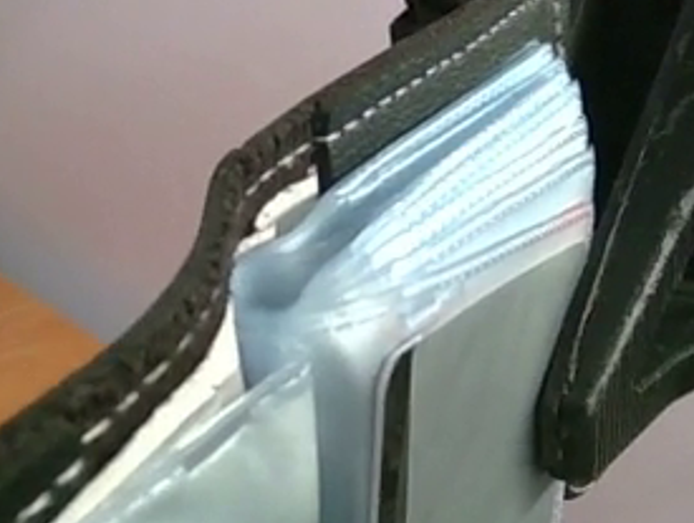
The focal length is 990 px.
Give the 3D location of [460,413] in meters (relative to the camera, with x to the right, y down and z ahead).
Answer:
(0.011, 0.015, 0.094)

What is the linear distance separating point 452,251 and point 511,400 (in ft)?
0.071

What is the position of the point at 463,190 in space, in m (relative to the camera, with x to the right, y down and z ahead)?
(0.011, -0.007, 0.094)

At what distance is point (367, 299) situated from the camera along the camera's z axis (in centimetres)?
7.9

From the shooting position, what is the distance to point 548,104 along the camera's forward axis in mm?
111

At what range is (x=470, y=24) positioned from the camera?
104mm

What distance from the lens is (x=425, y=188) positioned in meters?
0.090

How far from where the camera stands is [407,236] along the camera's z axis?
85mm

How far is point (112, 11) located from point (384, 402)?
82.2 centimetres

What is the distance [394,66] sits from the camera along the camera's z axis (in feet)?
0.301

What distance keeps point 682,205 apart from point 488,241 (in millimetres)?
36

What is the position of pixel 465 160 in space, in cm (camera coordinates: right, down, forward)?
(1.2, -1.0, 9.6)

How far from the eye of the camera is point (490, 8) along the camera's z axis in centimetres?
10.8

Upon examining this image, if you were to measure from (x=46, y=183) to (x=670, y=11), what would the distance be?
2.667 feet

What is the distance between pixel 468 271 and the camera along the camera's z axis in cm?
9.1

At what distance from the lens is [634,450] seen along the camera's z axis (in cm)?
78.9

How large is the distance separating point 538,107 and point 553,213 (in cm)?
1.2

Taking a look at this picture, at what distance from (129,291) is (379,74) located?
32.74 inches
